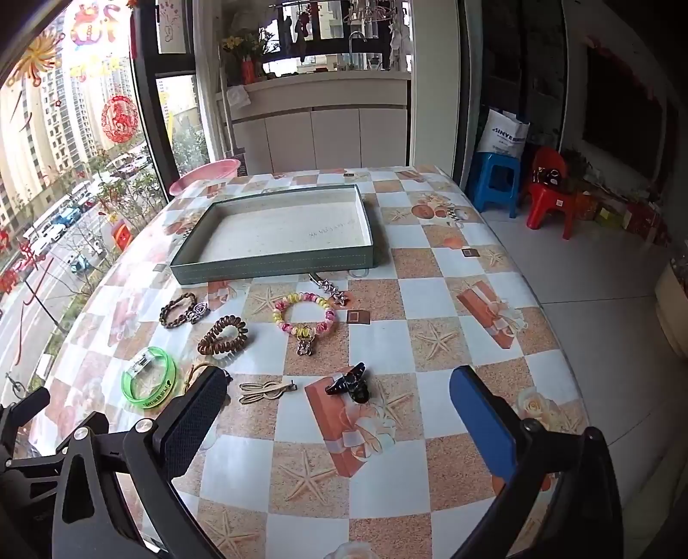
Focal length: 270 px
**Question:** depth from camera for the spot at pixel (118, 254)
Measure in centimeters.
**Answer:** Looks like 85.7 cm.

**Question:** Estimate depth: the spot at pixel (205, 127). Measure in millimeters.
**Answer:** Somewhere near 1291 mm.

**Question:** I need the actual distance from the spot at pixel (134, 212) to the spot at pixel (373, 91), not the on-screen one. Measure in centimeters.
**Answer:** 141.6 cm

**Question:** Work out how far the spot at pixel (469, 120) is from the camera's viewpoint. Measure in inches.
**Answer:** The depth is 44.3 in.

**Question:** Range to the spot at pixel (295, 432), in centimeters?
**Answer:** I'd estimate 20.3 cm.

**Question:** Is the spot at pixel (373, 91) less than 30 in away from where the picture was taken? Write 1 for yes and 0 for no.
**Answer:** 0

